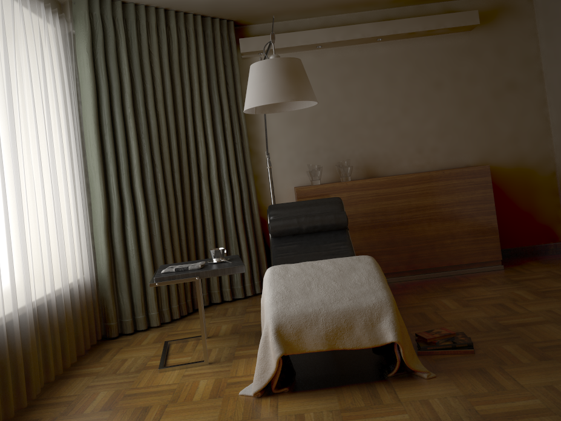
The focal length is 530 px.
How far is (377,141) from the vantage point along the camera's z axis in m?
5.01

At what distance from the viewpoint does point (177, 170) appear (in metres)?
4.26

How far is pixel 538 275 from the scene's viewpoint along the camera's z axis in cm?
428

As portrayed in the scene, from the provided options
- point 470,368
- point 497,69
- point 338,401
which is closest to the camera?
point 338,401

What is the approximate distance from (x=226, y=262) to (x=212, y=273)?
8.1 inches

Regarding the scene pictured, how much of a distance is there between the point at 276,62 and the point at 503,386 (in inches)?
77.2

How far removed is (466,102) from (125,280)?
11.2ft

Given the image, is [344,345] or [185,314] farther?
[185,314]

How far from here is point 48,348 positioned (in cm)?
298

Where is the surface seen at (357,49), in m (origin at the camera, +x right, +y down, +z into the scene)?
(0.73, -1.53, 4.95)

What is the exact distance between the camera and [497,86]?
497 cm

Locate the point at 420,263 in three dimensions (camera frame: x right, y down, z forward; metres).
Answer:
(1.19, 0.45, 4.63)

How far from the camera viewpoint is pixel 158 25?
418cm

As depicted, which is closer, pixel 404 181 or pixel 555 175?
pixel 404 181

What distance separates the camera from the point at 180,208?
428 cm

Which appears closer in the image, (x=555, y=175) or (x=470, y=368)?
(x=470, y=368)

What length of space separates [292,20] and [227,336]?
297 centimetres

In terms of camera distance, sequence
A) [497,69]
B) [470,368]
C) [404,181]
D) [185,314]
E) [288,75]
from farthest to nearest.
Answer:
[497,69], [404,181], [185,314], [288,75], [470,368]

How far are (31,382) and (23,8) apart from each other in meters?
2.09

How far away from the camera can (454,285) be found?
427 cm

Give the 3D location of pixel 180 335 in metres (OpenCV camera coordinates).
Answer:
(-0.69, 0.85, 3.77)

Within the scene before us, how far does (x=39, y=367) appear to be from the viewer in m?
2.90

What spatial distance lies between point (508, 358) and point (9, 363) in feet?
7.75
